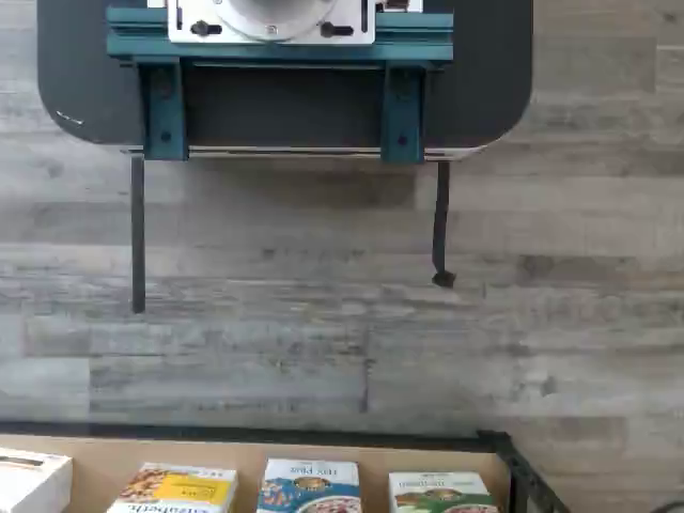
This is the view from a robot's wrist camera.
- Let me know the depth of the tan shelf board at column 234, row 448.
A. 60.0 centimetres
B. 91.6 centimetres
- B
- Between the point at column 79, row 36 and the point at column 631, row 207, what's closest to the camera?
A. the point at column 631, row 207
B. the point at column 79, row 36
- B
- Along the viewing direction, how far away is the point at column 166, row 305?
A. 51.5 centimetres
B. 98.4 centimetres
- B
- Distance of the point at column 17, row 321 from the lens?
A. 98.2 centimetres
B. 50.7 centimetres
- A
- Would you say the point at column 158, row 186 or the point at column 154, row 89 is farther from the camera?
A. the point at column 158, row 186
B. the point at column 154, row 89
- A
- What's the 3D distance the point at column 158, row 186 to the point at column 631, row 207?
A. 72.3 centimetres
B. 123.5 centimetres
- A
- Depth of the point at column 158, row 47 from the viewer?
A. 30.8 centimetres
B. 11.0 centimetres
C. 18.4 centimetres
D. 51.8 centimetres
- D
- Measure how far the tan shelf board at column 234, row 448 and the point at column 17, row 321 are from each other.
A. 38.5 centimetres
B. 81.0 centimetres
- A
